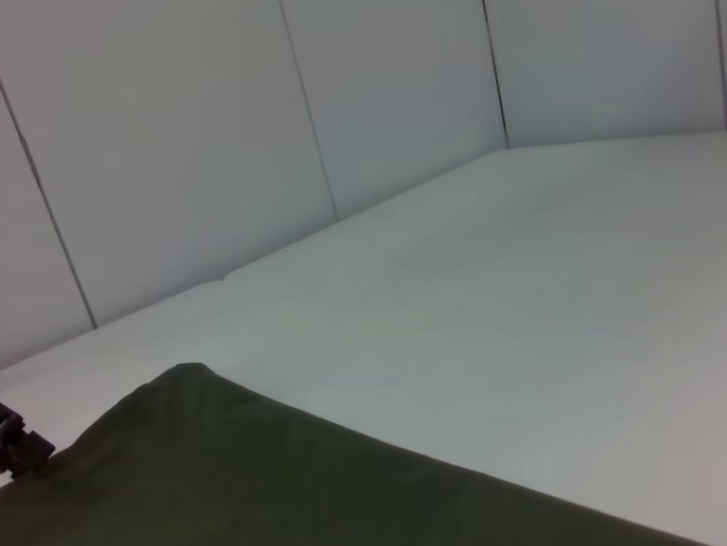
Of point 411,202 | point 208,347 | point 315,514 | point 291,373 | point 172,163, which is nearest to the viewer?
point 315,514

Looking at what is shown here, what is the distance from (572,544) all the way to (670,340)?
0.718 ft

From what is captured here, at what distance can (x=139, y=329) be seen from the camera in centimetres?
84.0

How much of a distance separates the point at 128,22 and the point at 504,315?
1.934 feet

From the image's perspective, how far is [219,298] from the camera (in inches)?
34.51

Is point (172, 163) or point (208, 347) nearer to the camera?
point (208, 347)

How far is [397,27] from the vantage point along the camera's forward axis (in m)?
1.161

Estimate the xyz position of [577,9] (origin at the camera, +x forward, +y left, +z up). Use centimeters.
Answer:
(112.3, -32.0, 39.5)

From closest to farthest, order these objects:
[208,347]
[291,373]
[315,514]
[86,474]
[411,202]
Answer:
[315,514] → [86,474] → [291,373] → [208,347] → [411,202]

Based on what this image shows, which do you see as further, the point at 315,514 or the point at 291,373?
the point at 291,373

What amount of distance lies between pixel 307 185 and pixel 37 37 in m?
0.398

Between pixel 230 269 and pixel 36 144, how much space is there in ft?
0.945

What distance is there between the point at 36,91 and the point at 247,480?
0.576 meters

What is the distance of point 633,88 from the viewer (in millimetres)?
1101

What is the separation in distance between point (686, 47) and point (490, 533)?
0.878 m

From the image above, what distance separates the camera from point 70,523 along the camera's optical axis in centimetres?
46.7

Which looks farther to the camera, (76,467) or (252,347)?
(252,347)

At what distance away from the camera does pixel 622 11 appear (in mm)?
1072

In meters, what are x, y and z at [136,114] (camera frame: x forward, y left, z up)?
(0.908, 0.276, 0.193)

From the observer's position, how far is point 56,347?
0.850m

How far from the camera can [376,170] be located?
1.165m

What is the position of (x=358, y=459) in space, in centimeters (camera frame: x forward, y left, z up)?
(45.2, 0.3, -11.5)

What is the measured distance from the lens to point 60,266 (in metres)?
0.865
